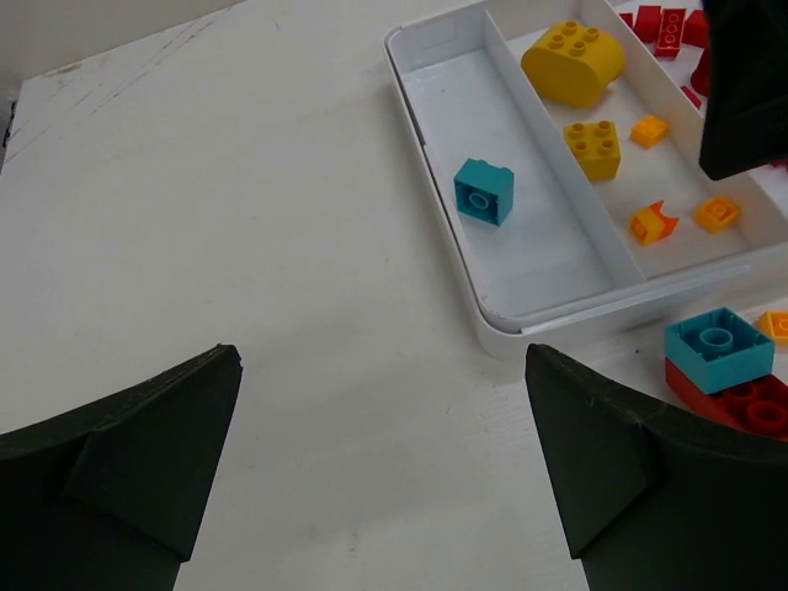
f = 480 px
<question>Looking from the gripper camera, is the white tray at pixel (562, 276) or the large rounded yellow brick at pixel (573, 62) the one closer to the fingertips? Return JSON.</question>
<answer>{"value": "white tray"}</answer>
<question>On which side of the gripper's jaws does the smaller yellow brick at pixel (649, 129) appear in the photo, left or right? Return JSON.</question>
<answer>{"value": "right"}</answer>
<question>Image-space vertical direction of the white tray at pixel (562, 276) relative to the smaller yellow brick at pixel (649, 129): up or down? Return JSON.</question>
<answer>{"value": "down"}</answer>
